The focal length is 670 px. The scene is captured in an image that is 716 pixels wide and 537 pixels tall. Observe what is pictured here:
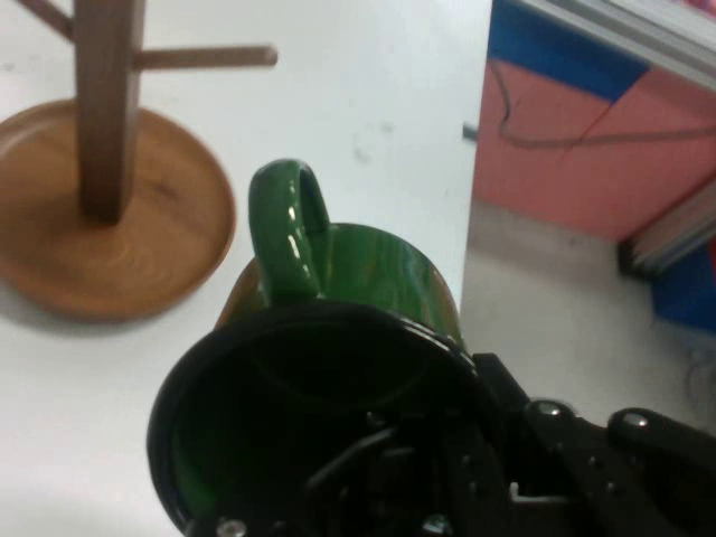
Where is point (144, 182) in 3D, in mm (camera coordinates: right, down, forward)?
(-129, -52, 412)

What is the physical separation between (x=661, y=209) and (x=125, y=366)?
111.4cm

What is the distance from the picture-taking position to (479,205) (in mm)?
1286

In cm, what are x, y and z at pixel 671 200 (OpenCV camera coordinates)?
(55.7, -12.0, 121.5)

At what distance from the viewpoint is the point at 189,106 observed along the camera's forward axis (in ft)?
1.52

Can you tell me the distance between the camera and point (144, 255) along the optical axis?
388mm

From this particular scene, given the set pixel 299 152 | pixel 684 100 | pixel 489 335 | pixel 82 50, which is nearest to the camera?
pixel 82 50

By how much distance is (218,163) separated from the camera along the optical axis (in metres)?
0.43

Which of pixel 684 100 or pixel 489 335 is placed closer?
pixel 684 100

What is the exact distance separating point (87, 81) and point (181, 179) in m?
0.14

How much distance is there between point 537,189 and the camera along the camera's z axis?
123.3 centimetres

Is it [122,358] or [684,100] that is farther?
[684,100]

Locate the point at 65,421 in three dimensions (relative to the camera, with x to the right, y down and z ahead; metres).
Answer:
(-0.148, 0.077, 0.344)

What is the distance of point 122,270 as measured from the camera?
1.245 ft

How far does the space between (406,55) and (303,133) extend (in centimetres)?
13.5

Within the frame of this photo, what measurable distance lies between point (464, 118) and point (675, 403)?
0.90 metres

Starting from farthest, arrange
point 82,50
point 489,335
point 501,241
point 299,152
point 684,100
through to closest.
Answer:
point 501,241 > point 489,335 > point 684,100 > point 299,152 > point 82,50

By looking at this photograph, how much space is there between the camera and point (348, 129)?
1.648 ft

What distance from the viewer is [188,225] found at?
0.41m

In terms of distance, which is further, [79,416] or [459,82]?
[459,82]

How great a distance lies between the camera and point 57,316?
0.37 meters

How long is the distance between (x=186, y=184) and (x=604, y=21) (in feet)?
2.12

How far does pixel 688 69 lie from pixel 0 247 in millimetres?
864
